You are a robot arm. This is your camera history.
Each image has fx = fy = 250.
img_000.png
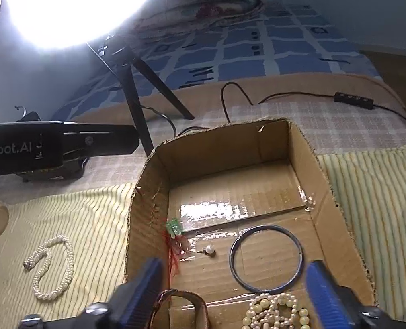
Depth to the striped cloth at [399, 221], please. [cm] 19.2 cm
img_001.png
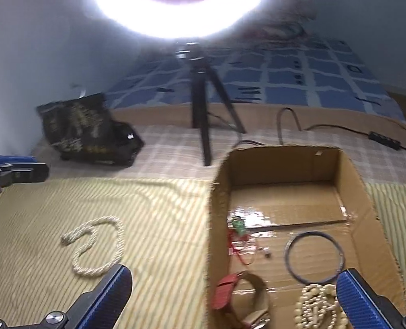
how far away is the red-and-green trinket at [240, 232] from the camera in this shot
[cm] 29.0 cm
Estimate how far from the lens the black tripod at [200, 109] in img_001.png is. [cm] 39.7 cm
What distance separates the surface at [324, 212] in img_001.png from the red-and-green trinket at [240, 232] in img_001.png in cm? 11.4 cm
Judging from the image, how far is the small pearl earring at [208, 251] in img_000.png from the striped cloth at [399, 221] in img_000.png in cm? 20.5 cm
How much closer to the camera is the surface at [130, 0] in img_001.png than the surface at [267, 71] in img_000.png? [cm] 21.6 cm
